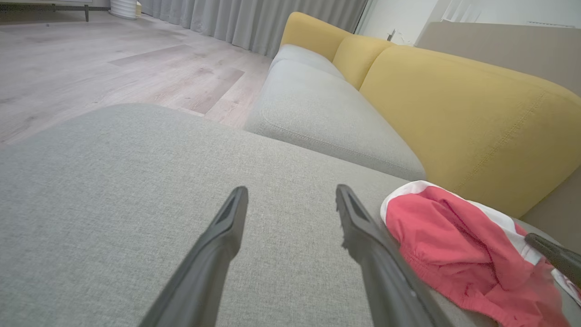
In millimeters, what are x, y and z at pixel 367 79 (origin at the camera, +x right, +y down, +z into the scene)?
(504, -546, 1476)

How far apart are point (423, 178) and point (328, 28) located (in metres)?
2.42

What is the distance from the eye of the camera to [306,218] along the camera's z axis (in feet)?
0.84

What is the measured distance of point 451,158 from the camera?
65.7cm

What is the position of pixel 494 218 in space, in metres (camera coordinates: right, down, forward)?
(0.234, 0.063, 0.245)

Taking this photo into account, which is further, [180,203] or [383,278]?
[180,203]

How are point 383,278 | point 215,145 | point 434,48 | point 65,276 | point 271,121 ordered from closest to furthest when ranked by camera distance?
point 383,278 < point 65,276 < point 215,145 < point 271,121 < point 434,48

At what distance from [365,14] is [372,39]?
169.5cm

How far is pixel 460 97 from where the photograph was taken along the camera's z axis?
705 mm

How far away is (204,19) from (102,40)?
1.92 m

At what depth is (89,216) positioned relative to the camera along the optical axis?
0.18 m

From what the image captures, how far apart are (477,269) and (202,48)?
2.95 m

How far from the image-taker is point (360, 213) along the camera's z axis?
8.6cm

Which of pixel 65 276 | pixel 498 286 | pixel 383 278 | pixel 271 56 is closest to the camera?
pixel 383 278

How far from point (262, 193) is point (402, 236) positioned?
0.541ft

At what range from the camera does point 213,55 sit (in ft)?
7.93

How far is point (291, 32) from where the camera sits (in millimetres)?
2580

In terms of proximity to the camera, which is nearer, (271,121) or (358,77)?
(271,121)

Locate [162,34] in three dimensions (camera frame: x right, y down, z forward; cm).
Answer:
(-139.6, -140.0, 243.2)

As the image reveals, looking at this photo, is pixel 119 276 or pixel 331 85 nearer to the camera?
pixel 119 276

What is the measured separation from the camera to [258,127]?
59.6 centimetres

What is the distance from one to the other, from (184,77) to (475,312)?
181.3 cm

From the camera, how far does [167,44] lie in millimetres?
2177
